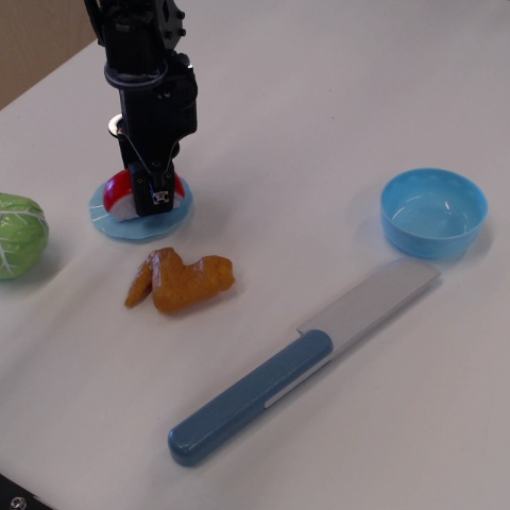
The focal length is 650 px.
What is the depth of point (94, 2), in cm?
37.6
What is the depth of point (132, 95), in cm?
40.7
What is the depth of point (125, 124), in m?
0.440
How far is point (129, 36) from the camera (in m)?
0.381
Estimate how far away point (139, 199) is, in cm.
45.0
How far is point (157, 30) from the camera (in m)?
0.377
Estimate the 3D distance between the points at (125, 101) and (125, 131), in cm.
3.2
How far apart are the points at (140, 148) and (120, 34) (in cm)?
7.5
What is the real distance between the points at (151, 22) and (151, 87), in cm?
3.9
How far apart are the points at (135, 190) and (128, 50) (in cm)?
9.7
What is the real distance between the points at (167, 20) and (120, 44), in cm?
3.1
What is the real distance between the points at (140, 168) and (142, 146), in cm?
1.6
